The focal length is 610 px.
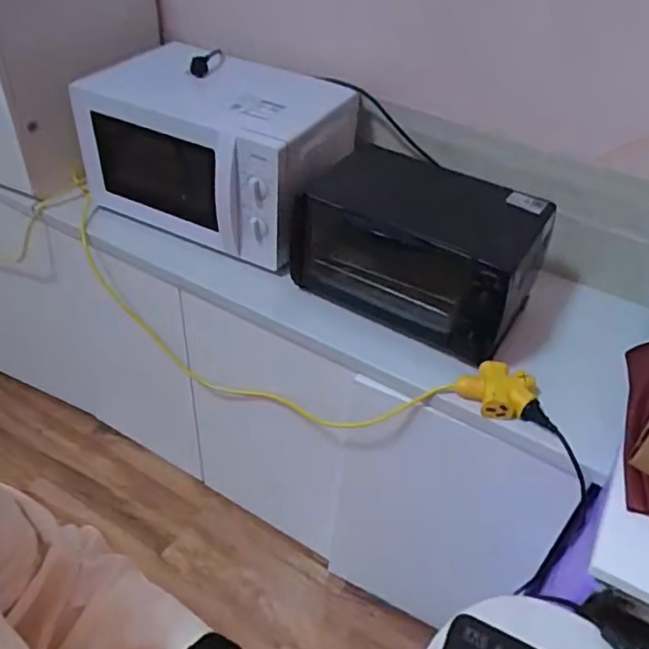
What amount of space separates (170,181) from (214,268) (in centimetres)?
16.5

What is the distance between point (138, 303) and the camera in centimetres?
117.0

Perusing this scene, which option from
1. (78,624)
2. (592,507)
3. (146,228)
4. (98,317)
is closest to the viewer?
(78,624)

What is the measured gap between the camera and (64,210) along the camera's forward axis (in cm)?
113.4

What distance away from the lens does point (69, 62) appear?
98.2 cm

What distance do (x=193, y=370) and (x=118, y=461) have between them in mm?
514

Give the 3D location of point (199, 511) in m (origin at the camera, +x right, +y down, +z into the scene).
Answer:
(-0.303, 0.454, 1.476)

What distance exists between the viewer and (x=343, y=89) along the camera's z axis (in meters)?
1.077

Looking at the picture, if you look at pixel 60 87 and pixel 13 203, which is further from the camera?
pixel 13 203

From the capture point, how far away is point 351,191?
0.853 m

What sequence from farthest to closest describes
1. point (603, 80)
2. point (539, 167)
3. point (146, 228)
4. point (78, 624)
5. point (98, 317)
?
point (98, 317) > point (146, 228) > point (539, 167) > point (603, 80) > point (78, 624)

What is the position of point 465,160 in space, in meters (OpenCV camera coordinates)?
(0.250, -0.292, 1.081)

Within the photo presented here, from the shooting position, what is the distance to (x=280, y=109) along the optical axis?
1.007m

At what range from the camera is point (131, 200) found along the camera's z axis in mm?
1108

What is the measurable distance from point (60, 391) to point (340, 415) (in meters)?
0.868

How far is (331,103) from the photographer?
3.570 feet

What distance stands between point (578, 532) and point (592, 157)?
57.6 cm

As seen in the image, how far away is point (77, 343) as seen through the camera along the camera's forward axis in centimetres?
142.9

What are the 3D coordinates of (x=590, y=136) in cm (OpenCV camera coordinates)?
(39.5, -27.9, 90.4)

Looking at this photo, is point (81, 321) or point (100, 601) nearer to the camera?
point (100, 601)

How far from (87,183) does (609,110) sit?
0.883 metres

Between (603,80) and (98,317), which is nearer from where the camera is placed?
(603,80)

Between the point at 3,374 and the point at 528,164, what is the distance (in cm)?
140.3
